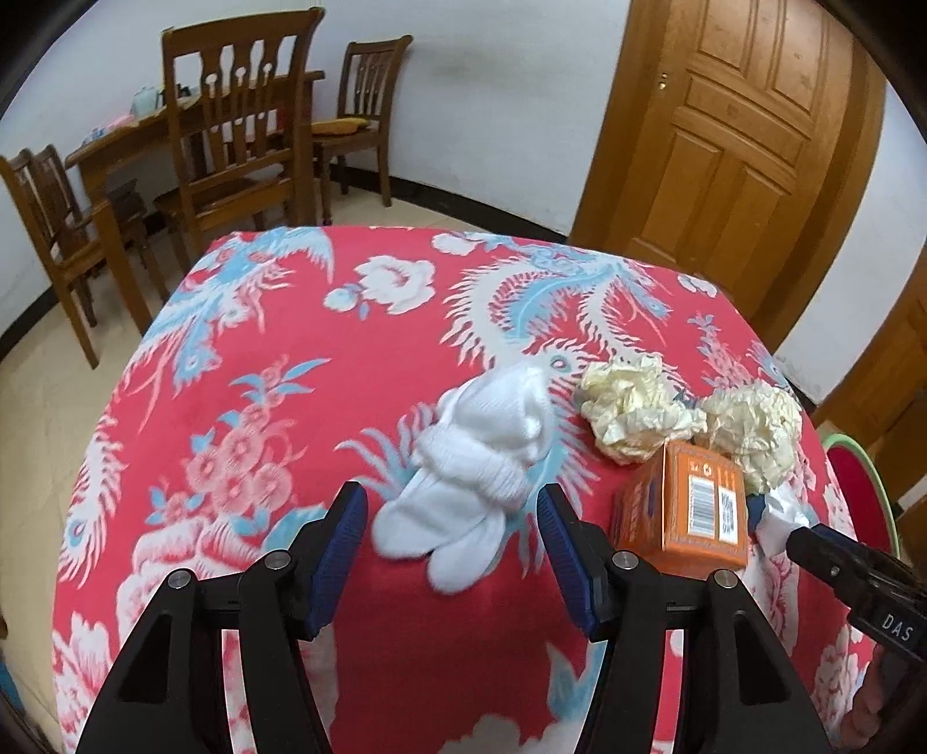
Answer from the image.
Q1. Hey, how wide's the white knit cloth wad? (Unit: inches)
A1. 1.8 in

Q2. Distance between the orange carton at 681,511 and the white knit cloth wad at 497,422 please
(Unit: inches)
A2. 2.8 in

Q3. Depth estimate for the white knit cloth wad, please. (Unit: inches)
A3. 4.5 in

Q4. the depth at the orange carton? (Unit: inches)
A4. 3.9 in

